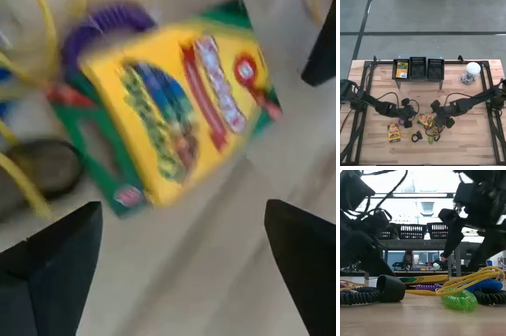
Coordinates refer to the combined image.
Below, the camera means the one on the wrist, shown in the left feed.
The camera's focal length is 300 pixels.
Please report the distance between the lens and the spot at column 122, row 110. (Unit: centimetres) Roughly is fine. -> 14 centimetres.
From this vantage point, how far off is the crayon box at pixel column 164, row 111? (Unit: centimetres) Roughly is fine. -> 15 centimetres, roughly.
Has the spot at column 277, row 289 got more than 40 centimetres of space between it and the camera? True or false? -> false
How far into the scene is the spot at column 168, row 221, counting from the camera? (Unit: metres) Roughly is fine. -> Looks like 0.17 metres.
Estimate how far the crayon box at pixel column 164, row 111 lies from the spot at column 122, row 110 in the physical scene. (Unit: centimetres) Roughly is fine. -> About 2 centimetres, straight-line.
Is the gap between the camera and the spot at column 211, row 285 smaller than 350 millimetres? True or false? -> true
